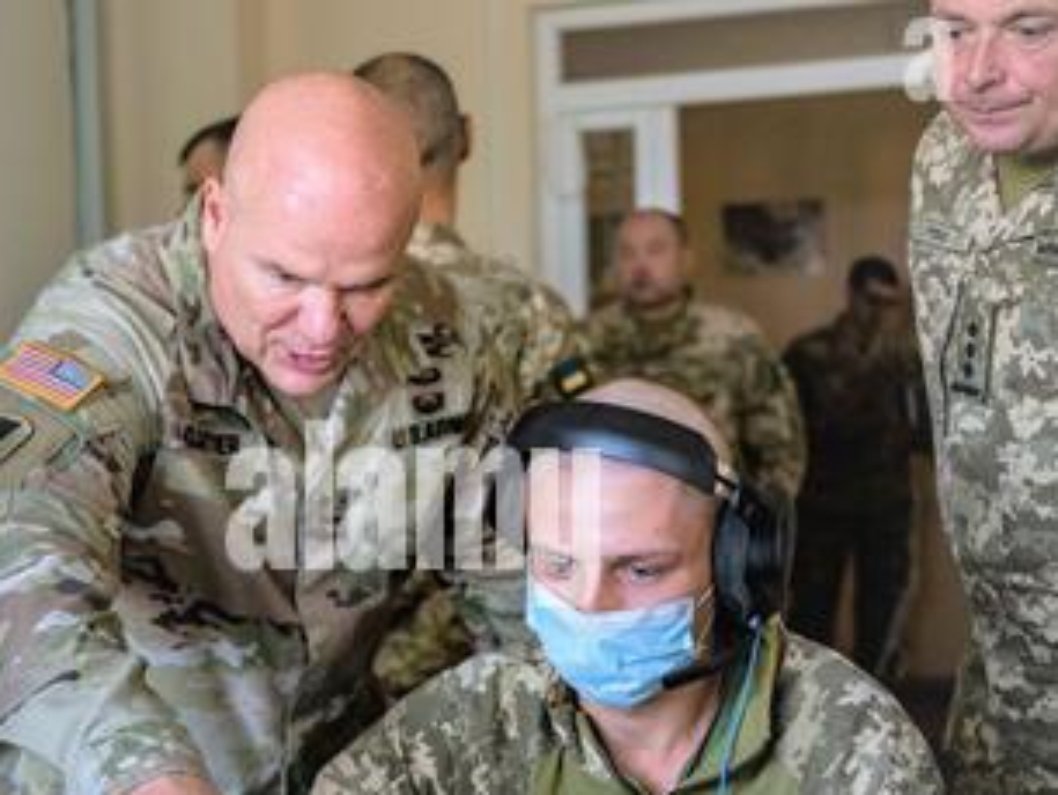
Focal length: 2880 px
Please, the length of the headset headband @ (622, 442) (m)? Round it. roughly 0.2 m
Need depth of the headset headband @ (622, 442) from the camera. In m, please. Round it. roughly 2.3 m
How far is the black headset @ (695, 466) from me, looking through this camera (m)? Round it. roughly 2.3 m
